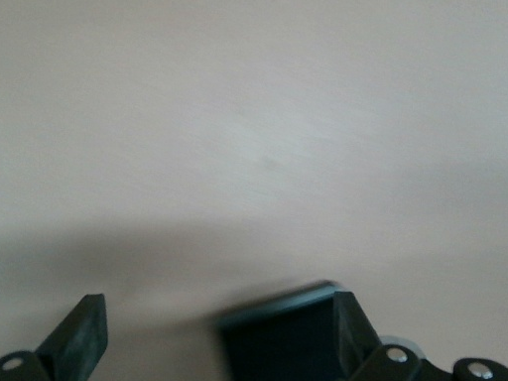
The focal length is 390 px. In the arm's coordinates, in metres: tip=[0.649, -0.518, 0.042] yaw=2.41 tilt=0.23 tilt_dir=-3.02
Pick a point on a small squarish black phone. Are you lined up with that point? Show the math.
Small squarish black phone: at (278, 349)
Where the gripper would land: (214, 275)
Offset right in the picture ~ 0.035 m
Offset up in the picture ~ -0.042 m
Picture right, in the arm's axes = (cos(yaw), sin(yaw)) = (cos(2.41), sin(2.41)) = (-0.744, 0.668)
Picture up, in the arm's axes = (-sin(yaw), cos(yaw)) = (-0.668, -0.744)
Move = offset right * picture right + offset up * picture up = 0.035 * (-0.744, 0.668) + (-0.042) * (-0.668, -0.744) = (0.002, 0.055) m
New position = tip + move = (0.649, -0.518) + (0.002, 0.055) = (0.651, -0.463) m
Length of the move = sqrt(0.002**2 + 0.055**2) = 0.055 m
Lined up (within 0.02 m)? 0.055 >= 0.02, so no
